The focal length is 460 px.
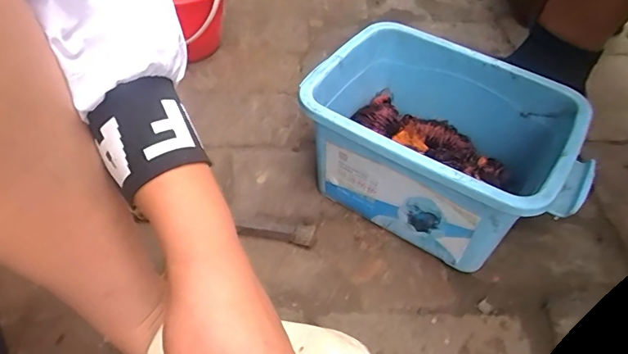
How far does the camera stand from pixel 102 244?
28.8cm

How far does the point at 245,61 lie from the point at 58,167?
0.589 m

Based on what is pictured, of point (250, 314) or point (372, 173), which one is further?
point (372, 173)

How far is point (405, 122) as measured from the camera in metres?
0.580

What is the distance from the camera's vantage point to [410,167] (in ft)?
1.401

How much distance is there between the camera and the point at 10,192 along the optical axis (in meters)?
0.230

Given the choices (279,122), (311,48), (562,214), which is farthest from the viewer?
(311,48)

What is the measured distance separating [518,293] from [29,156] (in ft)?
1.568

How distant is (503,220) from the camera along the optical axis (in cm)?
42.2

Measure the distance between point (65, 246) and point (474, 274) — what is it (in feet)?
1.361

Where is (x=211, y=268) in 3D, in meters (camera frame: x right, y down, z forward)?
(-0.055, 0.049, 0.250)

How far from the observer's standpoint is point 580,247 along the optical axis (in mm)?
537

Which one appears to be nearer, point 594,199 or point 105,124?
point 105,124

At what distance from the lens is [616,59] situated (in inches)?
31.13

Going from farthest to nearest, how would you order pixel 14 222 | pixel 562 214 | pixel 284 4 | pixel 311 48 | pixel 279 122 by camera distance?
pixel 284 4 > pixel 311 48 > pixel 279 122 > pixel 562 214 > pixel 14 222

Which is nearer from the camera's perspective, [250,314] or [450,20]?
[250,314]

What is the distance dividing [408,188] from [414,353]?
6.46 inches

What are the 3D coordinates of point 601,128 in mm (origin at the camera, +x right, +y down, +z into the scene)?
(399, -67, 643)

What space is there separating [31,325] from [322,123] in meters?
0.355

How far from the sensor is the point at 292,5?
0.925 metres

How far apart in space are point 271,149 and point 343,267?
205 mm

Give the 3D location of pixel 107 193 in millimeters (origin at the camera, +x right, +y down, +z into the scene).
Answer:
(-125, 10, 280)

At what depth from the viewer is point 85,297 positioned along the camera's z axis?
30.3 cm
